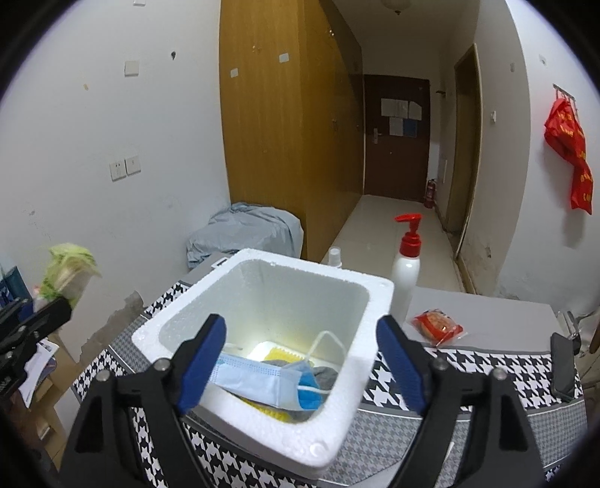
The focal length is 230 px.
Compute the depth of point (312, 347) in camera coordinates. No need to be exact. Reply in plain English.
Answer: Point (312, 347) lies at roughly 0.3 m from the camera.
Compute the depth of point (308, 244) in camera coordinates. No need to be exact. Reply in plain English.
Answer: Point (308, 244) lies at roughly 1.6 m from the camera.
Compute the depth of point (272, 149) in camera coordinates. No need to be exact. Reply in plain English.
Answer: Point (272, 149) lies at roughly 1.3 m from the camera.
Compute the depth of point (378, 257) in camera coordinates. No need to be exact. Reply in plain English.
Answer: Point (378, 257) lies at roughly 2.0 m from the camera.
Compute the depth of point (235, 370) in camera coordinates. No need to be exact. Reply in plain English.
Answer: Point (235, 370) lies at roughly 0.2 m from the camera.
